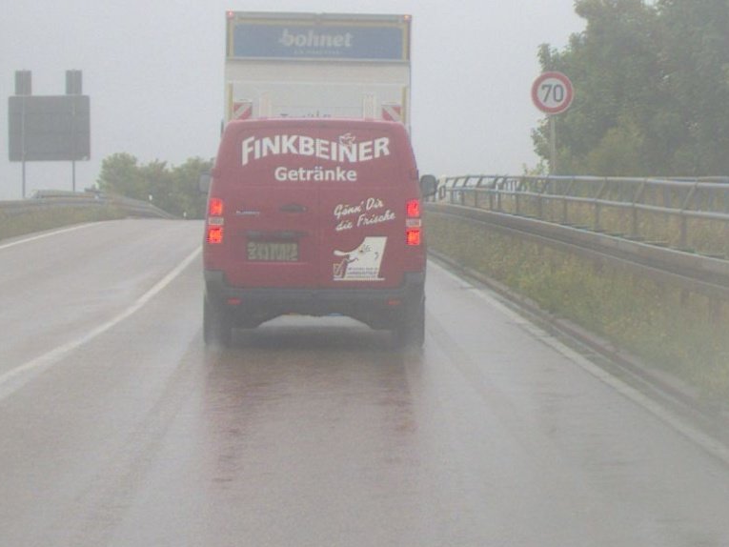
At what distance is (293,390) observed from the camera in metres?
26.2

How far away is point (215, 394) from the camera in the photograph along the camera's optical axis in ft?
85.5

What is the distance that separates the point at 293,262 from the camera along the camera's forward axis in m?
26.1

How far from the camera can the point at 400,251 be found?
26.1 meters

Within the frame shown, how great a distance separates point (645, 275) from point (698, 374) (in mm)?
10822

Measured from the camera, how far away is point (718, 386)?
21862mm

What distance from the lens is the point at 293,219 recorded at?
26.1 metres

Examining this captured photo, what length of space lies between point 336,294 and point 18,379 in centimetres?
411

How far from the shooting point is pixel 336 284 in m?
26.1

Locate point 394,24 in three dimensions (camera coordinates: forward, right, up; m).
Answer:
(43.98, 0.41, 3.33)

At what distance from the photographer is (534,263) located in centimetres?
3959

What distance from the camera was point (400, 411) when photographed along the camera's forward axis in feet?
85.9

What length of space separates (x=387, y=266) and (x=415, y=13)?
1823cm

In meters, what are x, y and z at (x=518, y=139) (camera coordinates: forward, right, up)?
(43.97, 2.07, 1.79)

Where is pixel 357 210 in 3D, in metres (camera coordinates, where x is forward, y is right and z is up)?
(26.08, -0.05, 0.50)
